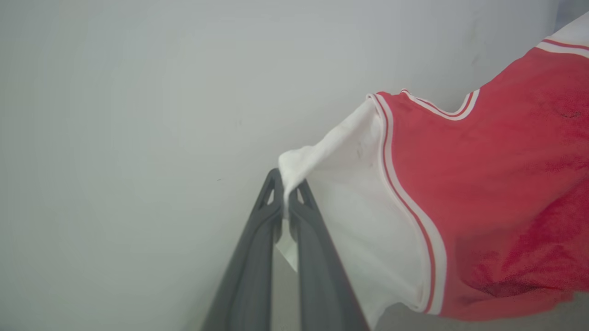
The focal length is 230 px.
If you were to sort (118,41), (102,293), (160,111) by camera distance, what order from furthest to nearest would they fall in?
(102,293), (160,111), (118,41)

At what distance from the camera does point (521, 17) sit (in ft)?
1.89

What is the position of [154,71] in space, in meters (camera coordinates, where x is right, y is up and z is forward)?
(-0.251, 0.161, 0.406)

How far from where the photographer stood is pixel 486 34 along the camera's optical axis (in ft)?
1.94

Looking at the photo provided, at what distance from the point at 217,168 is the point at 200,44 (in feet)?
0.85

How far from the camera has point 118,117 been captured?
0.42m

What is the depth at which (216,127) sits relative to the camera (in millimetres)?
483

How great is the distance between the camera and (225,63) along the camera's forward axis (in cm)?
43.7

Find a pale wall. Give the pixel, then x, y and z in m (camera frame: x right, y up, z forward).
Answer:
(138, 115), at (-0.295, 0.084, 0.429)

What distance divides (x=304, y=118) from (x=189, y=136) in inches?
10.18

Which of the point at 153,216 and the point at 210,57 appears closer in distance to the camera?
the point at 210,57

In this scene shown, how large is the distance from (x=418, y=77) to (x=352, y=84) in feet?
0.66

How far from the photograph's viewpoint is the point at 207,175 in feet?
1.72

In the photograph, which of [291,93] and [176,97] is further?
[291,93]

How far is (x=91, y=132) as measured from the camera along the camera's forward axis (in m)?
0.41

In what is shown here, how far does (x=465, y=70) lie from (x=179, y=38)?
2.418 ft

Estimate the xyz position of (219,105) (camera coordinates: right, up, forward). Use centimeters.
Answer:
(-15.0, 11.0, 46.7)

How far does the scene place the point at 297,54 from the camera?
0.47 m
